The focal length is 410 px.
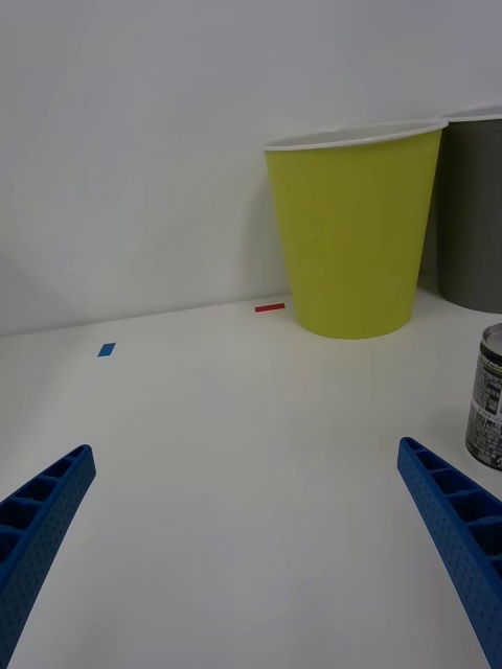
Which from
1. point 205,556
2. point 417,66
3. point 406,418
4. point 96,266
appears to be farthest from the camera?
point 96,266

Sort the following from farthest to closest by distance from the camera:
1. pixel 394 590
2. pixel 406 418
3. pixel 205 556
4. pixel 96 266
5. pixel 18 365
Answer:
pixel 96 266 → pixel 18 365 → pixel 406 418 → pixel 205 556 → pixel 394 590

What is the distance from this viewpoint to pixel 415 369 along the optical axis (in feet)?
1.44

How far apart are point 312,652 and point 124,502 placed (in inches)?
7.18

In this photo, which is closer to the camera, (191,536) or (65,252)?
(191,536)

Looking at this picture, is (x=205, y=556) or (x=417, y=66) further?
(x=417, y=66)

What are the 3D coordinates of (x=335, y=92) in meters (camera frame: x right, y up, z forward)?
(0.112, 0.320, 0.534)

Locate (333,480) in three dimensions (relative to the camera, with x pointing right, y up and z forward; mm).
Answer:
(66, -114, 324)

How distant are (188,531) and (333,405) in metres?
0.18

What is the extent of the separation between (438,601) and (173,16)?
24.66 inches

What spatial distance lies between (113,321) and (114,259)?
10.5 centimetres

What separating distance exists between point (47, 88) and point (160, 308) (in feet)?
1.09

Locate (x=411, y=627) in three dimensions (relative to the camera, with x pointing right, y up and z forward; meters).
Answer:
(0.088, -0.158, 0.220)

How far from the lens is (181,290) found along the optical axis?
658 millimetres

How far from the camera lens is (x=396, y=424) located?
0.37 metres

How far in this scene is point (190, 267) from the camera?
2.099 feet

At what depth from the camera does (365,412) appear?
0.39 metres

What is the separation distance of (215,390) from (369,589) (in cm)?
26.0

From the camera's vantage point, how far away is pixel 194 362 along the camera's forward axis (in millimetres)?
521

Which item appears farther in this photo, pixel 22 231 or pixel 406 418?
pixel 22 231

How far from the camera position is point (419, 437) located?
1.155ft

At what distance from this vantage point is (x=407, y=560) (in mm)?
255

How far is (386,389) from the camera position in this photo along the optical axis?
1.370 feet
